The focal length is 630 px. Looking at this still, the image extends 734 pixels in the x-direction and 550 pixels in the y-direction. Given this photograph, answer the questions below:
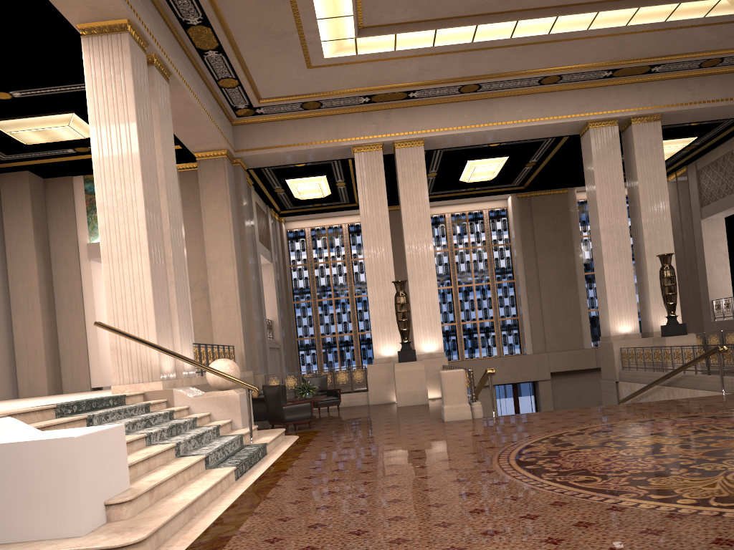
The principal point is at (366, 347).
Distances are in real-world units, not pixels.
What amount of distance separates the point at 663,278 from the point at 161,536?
42.1 ft

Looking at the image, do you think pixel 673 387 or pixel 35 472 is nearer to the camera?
pixel 35 472

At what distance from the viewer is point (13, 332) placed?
1496 centimetres

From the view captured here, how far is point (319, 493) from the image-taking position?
5.53 meters

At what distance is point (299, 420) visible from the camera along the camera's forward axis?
10819mm

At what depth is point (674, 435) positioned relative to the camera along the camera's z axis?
6.81m

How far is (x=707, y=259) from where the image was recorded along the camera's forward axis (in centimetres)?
2003

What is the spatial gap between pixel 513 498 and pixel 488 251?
62.1 ft

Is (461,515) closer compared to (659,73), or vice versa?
(461,515)

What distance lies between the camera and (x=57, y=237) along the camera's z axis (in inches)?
618

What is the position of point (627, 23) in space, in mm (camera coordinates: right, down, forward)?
(5235, -6504, 12687)

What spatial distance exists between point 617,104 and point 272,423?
11.4 m

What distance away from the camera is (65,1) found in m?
8.56

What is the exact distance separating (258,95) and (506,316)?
480 inches

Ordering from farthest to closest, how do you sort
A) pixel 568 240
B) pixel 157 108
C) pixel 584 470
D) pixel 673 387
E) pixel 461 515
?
pixel 568 240, pixel 673 387, pixel 157 108, pixel 584 470, pixel 461 515

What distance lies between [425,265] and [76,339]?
28.9 ft

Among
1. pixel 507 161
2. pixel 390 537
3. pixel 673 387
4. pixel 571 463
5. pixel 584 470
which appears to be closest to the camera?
pixel 390 537

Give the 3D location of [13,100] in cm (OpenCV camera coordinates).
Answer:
(-652, -456, 1167)

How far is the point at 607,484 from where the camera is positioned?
487cm

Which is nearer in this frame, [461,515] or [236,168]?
[461,515]

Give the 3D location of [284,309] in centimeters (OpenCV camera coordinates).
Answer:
(-282, -132, 2172)

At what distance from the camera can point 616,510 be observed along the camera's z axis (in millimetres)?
4092

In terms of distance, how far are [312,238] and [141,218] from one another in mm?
14029
